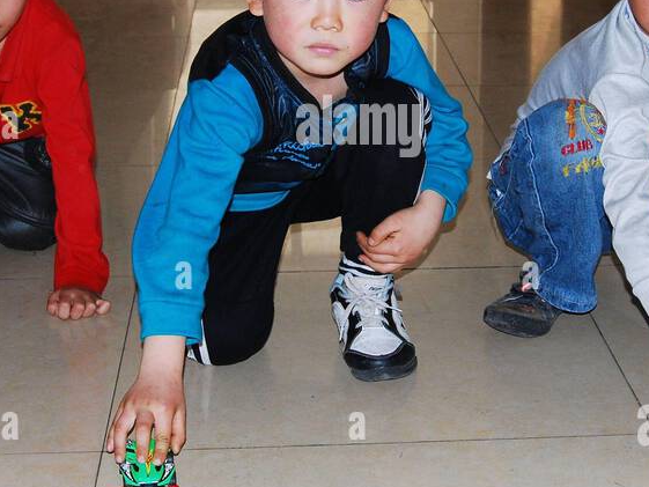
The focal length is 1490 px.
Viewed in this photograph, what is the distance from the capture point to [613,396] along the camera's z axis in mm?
1751

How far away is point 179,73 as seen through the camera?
323 centimetres

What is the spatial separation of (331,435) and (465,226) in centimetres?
74

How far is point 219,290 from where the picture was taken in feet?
5.90

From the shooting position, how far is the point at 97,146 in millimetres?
2726

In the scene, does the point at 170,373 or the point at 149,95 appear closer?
the point at 170,373

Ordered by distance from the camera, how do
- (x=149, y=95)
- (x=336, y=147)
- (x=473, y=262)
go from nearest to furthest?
1. (x=336, y=147)
2. (x=473, y=262)
3. (x=149, y=95)

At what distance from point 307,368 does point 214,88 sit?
40cm

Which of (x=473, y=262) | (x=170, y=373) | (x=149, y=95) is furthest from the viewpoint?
(x=149, y=95)

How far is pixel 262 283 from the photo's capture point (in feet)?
5.98

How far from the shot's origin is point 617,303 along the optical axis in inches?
79.8

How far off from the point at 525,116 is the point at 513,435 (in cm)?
43

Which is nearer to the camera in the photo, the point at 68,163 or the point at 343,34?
the point at 343,34

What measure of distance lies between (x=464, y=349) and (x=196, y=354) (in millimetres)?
337

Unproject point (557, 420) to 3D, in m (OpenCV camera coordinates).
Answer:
(0.26, 0.20, 1.69)

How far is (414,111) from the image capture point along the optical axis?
1.75 meters

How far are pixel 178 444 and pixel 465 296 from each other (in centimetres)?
70

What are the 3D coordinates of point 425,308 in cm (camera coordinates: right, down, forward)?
(14, 9, 201)

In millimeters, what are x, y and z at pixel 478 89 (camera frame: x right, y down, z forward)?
(322, -322, 3096)

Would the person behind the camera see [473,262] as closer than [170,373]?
No

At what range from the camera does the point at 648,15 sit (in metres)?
1.74

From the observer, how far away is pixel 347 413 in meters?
1.71

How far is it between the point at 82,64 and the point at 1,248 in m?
0.35
